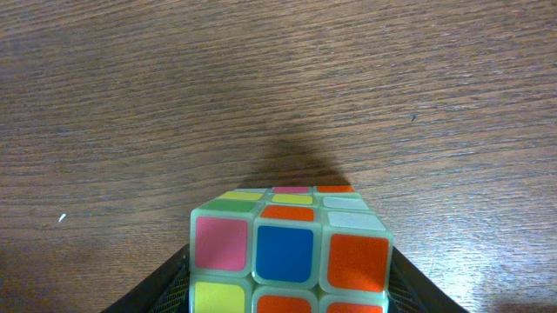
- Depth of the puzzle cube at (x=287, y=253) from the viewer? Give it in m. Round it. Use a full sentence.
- The estimated depth of the puzzle cube at (x=287, y=253) from the camera is 0.08m.
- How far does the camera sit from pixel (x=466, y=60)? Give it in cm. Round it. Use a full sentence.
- Looking through the camera, pixel (x=466, y=60) is about 12cm away.
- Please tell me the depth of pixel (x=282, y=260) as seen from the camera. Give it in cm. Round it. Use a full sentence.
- Pixel (x=282, y=260) is at a depth of 8cm.
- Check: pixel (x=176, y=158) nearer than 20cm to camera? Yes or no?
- yes
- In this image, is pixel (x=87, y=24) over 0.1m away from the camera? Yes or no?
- yes
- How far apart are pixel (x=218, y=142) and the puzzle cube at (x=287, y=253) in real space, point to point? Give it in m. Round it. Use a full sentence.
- As the crow flies, pixel (x=218, y=142) to the puzzle cube at (x=287, y=253) is 0.07m.
